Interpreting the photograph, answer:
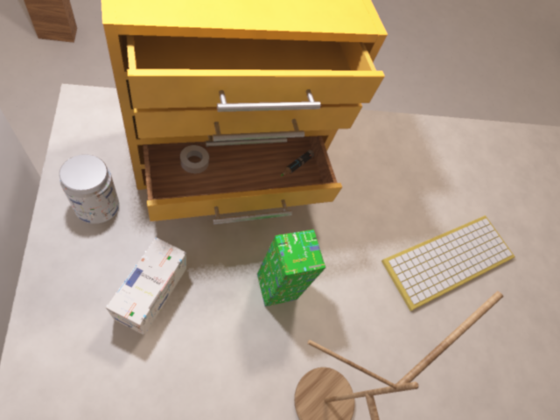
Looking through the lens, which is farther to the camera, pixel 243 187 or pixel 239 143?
pixel 243 187

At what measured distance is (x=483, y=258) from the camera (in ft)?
3.188

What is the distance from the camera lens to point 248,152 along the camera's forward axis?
2.850 ft

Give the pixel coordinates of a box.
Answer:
(148, 286)

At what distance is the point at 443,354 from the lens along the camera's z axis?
33.36 inches

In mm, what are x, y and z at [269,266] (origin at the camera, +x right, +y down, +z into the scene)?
(-19, 106, 732)

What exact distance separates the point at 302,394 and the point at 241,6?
2.237ft

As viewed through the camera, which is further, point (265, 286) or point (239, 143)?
point (265, 286)

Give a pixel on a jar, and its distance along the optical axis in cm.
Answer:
(89, 188), 71.5 cm

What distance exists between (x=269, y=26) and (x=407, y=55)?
2157 millimetres

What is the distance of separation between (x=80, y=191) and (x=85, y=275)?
0.174m

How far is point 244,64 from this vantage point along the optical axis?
0.648 meters

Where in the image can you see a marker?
(298,163)

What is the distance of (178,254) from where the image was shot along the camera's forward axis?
736 millimetres

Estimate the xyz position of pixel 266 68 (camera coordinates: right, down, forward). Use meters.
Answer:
(-0.023, -0.237, 0.654)

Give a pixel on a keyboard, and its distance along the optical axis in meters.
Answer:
[446, 262], 0.944 meters

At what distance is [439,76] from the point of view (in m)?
2.420

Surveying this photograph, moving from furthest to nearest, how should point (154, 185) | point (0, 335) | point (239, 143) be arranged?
1. point (0, 335)
2. point (154, 185)
3. point (239, 143)

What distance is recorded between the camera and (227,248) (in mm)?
859

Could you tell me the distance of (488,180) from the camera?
1.130 m

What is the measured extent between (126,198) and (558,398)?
3.476 ft
